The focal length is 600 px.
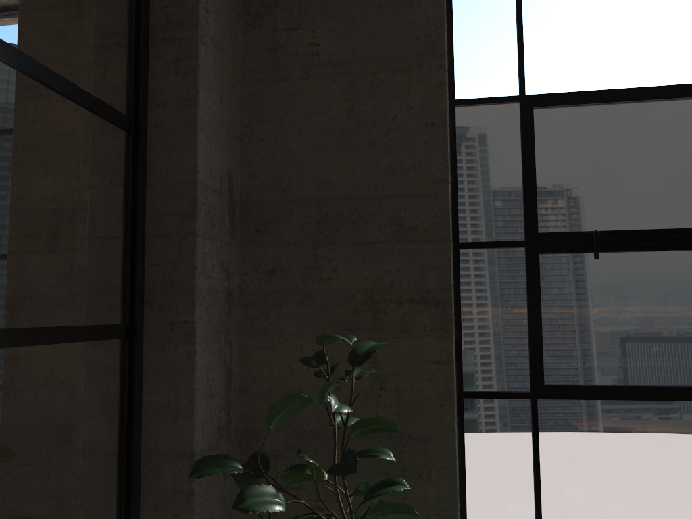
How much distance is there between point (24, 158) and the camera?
65.3 inches

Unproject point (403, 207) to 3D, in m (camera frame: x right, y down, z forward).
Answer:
(0.24, -0.22, 2.54)

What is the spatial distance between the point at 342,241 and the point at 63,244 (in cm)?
113

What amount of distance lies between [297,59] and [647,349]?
192 cm

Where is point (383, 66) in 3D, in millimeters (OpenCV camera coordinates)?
(163, -839, 2605)

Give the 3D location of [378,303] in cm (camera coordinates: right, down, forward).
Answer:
(14, 19, 252)

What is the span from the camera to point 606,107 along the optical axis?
251 cm

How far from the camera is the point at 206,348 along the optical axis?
2.27m

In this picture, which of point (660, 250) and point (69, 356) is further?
point (660, 250)

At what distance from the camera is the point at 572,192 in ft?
8.20

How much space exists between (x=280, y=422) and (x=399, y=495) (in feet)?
2.64

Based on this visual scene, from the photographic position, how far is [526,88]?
2568mm

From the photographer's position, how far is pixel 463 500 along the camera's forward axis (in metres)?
2.44

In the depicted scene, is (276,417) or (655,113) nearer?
(276,417)

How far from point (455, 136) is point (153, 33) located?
4.24ft

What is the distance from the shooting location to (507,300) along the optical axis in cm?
250

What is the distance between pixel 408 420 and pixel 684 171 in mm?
1514

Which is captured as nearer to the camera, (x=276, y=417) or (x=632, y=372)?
(x=276, y=417)

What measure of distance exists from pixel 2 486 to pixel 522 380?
6.10 ft

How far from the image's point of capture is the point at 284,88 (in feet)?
8.76

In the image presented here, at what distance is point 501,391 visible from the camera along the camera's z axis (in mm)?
2478
